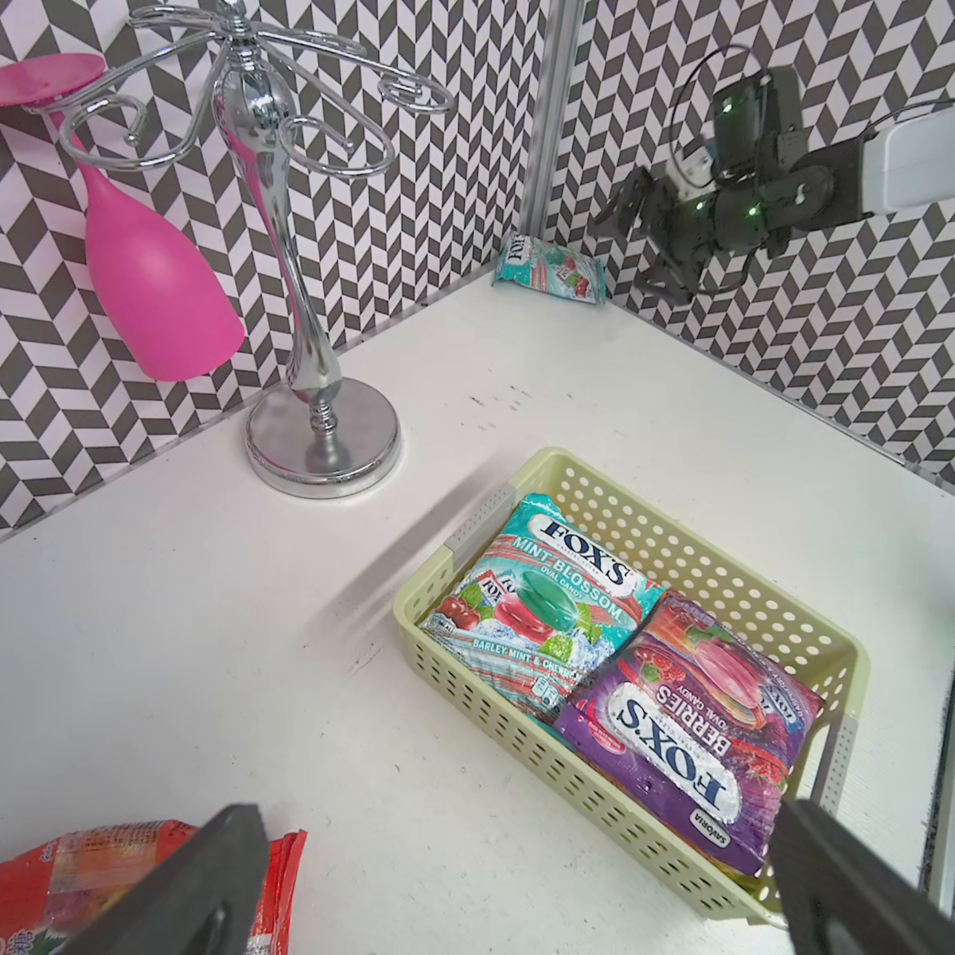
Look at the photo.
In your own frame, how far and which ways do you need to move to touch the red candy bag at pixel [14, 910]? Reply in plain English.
Approximately 23.5 cm left, 19.4 cm down and 8.9 cm forward.

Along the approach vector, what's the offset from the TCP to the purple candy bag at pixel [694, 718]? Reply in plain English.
19.1 cm more.

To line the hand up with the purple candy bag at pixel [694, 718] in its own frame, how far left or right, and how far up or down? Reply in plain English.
The in-plane displacement from the gripper axis to the purple candy bag at pixel [694, 718] amounts to 13.3 cm right and 18.2 cm down.

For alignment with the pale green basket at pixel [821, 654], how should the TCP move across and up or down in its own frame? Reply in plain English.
The sideways and vertical offset from the gripper's axis to the pale green basket at pixel [821, 654] is 25.5 cm right and 19.1 cm down.

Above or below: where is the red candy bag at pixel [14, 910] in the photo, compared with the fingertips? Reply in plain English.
In the photo, the red candy bag at pixel [14, 910] is below the fingertips.

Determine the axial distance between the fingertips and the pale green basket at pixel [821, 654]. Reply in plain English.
That'd be 25.9 cm.

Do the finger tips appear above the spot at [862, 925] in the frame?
Yes.

